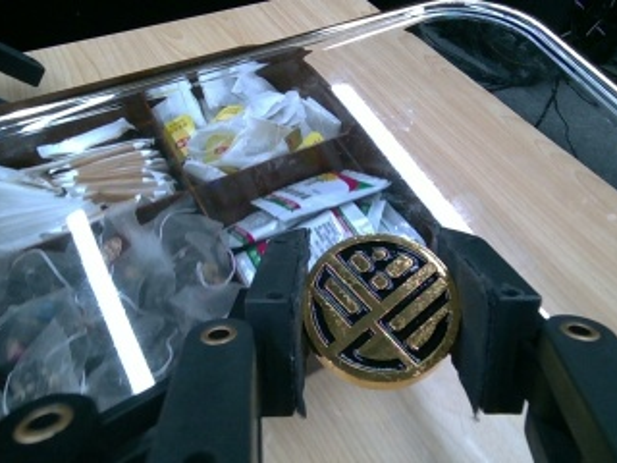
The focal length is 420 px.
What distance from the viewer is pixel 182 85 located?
13.50 inches

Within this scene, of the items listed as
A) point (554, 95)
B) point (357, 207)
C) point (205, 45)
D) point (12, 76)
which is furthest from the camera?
point (554, 95)

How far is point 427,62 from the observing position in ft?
1.521

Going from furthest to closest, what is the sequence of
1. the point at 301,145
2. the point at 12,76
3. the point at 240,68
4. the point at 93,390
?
the point at 12,76
the point at 240,68
the point at 301,145
the point at 93,390

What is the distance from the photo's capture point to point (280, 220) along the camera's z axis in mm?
258

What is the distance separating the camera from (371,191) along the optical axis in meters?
0.268

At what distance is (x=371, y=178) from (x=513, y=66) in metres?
1.594

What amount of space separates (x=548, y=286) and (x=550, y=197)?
9.1 cm

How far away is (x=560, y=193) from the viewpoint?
0.344 metres

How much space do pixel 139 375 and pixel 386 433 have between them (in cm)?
13.5

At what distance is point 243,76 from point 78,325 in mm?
236

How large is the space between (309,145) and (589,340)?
0.277 m

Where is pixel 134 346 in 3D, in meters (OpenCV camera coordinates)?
(-0.084, 0.056, 0.210)

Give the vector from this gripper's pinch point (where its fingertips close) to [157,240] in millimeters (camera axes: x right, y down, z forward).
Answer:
(-100, -2, 127)

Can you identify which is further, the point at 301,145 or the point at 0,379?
the point at 301,145

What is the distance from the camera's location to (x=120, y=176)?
0.939ft

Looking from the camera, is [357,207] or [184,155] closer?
[357,207]

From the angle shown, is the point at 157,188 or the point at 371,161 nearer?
the point at 157,188

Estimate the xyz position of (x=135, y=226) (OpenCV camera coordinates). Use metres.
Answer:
(-0.098, -0.003, 0.246)

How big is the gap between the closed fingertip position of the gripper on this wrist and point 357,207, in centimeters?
15.7

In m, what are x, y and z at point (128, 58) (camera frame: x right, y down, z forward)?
(-0.190, -0.183, 0.456)

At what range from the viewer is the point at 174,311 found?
0.717 feet

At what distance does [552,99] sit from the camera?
5.135 ft

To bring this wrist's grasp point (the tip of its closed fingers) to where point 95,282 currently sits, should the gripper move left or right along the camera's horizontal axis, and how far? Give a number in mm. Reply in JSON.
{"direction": "left", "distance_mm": 129}

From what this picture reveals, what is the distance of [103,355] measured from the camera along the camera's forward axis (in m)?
0.208

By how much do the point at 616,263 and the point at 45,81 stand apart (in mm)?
537

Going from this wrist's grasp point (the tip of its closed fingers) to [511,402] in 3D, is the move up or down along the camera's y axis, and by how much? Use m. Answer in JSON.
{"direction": "down", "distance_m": 0.025}
